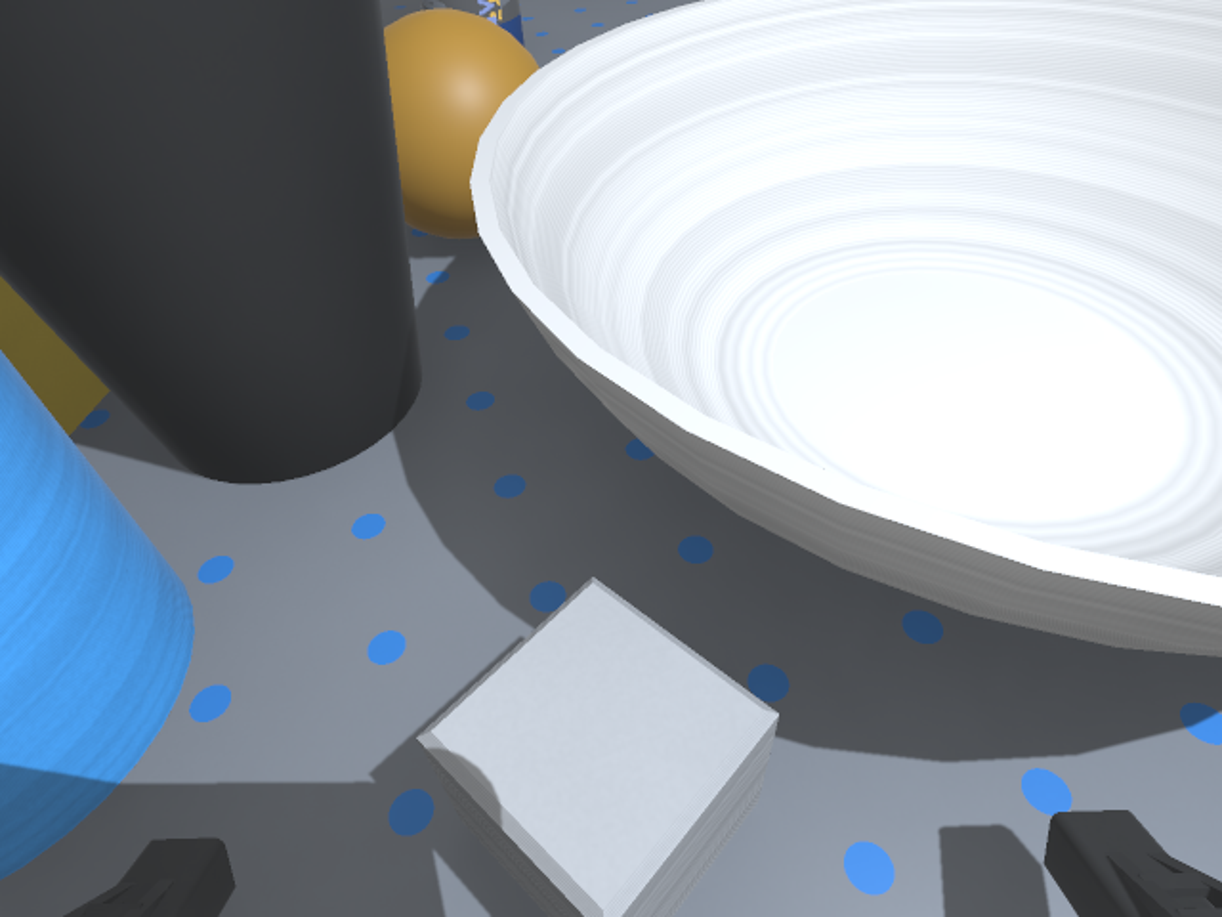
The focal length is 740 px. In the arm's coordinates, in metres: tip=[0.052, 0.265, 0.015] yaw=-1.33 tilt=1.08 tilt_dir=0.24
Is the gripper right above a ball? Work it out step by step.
Ball: at (447, 109)
Where the gripper would land if lowered straight down: (635, 885)
Error right in the image ~ -0.037 m
Error up in the image ~ 0.154 m
Image right, in the arm's axes = (cos(yaw), sin(yaw)) = (cos(-1.33), sin(-1.33)) = (0.238, -0.971)
Image up, in the arm's axes = (-sin(yaw), cos(yaw)) = (0.971, 0.238)
Move = error right * image right + error up * image up = -0.037 * (0.238, -0.971) + 0.154 * (0.971, 0.238) = (0.141, 0.073) m
Target = tip + move = (0.052, 0.265) + (0.141, 0.073) = (0.193, 0.338) m
Distance to move = sqrt(0.141**2 + 0.073**2) = 0.159 m
Lined up (within 0.02 m)? 0.159 >= 0.02, so no
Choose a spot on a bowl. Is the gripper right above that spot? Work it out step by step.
Bowl: at (904, 285)
Where the gripper would land if lowered straight down: (635, 885)
Error right in the image ~ 0.071 m
Error up in the image ~ 0.129 m
Image right, in the arm's axes = (cos(yaw), sin(yaw)) = (cos(-1.33), sin(-1.33)) = (0.238, -0.971)
Image up, in the arm's axes = (-sin(yaw), cos(yaw)) = (0.971, 0.238)
Move = error right * image right + error up * image up = 0.071 * (0.238, -0.971) + 0.129 * (0.971, 0.238) = (0.142, -0.038) m
Target = tip + move = (0.052, 0.265) + (0.142, -0.038) = (0.194, 0.227) m
Distance to move = sqrt(0.142**2 + (-0.038)**2) = 0.147 m
Lined up (within 0.02 m)? 0.147 >= 0.02, so no
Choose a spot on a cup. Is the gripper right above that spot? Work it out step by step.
Cup: at (214, 220)
Where the gripper would land if lowered straight down: (635, 885)
Error right in the image ~ -0.056 m
Error up in the image ~ 0.073 m
Image right, in the arm's axes = (cos(yaw), sin(yaw)) = (cos(-1.33), sin(-1.33)) = (0.238, -0.971)
Image up, in the arm's axes = (-sin(yaw), cos(yaw)) = (0.971, 0.238)
Move = error right * image right + error up * image up = -0.056 * (0.238, -0.971) + 0.073 * (0.971, 0.238) = (0.058, 0.072) m
Target = tip + move = (0.052, 0.265) + (0.058, 0.072) = (0.110, 0.337) m
Distance to move = sqrt(0.058**2 + 0.072**2) = 0.092 m
Lined up (within 0.02 m)? 0.092 >= 0.02, so no
